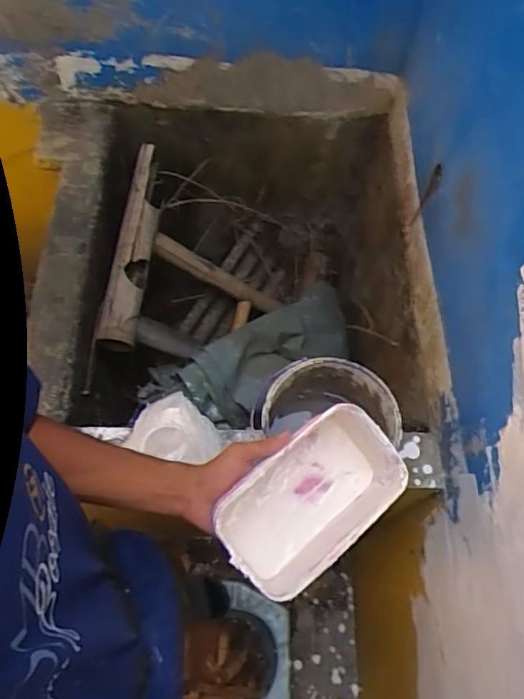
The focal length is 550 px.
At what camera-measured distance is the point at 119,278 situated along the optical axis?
3.789ft

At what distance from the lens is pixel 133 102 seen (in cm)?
122.7

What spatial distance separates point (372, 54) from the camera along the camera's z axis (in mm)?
1154

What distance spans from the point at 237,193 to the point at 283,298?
0.354m

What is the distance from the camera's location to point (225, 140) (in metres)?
1.352

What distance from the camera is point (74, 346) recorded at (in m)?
0.998

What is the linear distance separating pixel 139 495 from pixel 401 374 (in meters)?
0.721

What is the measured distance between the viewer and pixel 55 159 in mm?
1173

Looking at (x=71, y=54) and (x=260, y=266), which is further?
(x=260, y=266)

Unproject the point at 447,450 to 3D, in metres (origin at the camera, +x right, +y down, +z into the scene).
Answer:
(0.300, 0.163, 0.894)

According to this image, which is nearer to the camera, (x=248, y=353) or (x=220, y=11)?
(x=220, y=11)

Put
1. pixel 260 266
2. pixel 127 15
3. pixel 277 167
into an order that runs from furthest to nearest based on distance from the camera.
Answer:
pixel 260 266
pixel 277 167
pixel 127 15

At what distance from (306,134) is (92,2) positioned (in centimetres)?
54.9

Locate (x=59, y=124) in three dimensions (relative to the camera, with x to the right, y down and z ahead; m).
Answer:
(-0.440, -0.487, 1.198)

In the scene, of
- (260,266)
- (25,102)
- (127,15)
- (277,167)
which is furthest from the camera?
(260,266)

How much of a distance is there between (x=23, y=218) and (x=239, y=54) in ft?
4.744

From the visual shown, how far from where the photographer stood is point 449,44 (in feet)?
3.393

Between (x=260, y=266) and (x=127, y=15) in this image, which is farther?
(x=260, y=266)

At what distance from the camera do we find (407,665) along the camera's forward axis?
1.440m

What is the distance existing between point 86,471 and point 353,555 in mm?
1202

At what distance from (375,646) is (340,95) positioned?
138.6 cm

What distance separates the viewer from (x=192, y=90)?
1.205m

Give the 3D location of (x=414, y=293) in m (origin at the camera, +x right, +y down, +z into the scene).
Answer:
(0.297, -0.110, 1.079)
